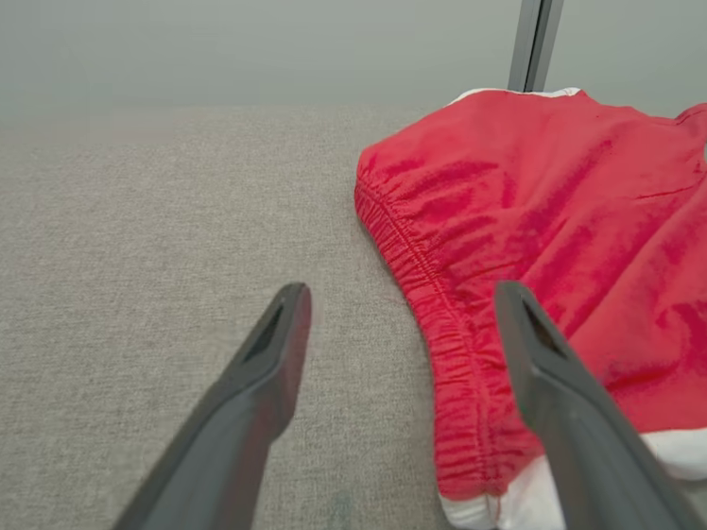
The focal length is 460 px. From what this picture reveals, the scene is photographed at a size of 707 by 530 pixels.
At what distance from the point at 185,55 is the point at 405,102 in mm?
315

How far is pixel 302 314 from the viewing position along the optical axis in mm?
99

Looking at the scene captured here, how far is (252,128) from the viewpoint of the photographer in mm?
388

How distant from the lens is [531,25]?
657 millimetres

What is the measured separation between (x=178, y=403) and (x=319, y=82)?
23.84 inches

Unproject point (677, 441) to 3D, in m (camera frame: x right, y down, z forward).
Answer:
(0.103, 0.057, 0.135)

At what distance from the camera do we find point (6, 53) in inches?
25.90

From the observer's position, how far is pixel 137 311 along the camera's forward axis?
0.720ft

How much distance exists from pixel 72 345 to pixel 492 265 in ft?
0.590

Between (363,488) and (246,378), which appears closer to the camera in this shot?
(246,378)

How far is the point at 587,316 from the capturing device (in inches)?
7.05

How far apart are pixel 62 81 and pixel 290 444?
2.352 ft

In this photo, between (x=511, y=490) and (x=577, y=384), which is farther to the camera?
(x=511, y=490)

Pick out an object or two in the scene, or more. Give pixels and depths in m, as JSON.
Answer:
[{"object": "garment", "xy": [624, 279], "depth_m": 0.180}]

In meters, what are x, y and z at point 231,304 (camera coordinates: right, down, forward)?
(-0.054, 0.017, 0.218)

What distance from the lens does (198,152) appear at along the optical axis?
0.345 m

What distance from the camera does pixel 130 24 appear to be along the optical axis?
2.102 ft
